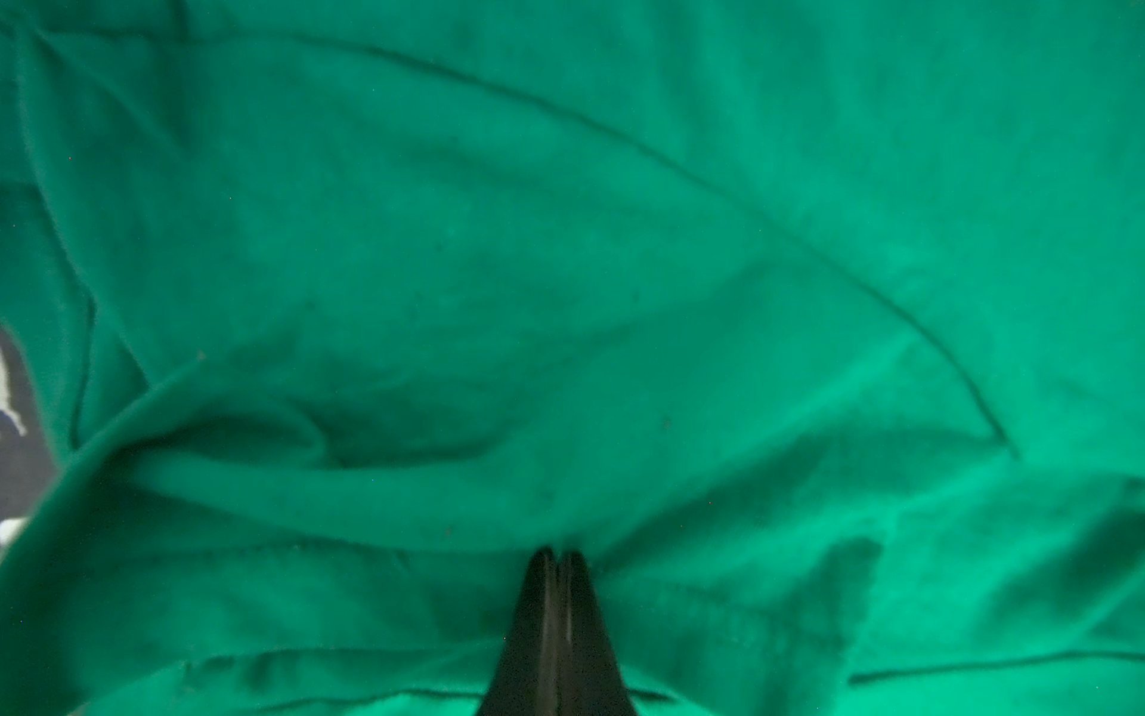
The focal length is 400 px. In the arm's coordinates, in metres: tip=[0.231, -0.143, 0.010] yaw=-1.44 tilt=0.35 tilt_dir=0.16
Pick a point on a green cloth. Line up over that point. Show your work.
Green cloth: at (677, 287)
Spot straight below the gripper: (562, 576)
Gap right in the image ≈ 0.024 m
Gap up in the image ≈ 0.063 m
Image right, in the arm's axes = (cos(yaw), sin(yaw)) = (cos(-1.44), sin(-1.44)) = (0.130, -0.991)
Image up, in the arm's axes = (-sin(yaw), cos(yaw)) = (0.991, 0.130)
Move = gap right × image right + gap up × image up = 0.024 × (0.130, -0.991) + 0.063 × (0.991, 0.130) = (0.066, -0.016) m
New position = tip + move = (0.231, -0.143) + (0.066, -0.016) = (0.297, -0.159) m
Length of the move = √(0.066² + (-0.016)²) = 0.068 m
Already lined up (within 0.02 m)? 0.068 ≥ 0.02, so no
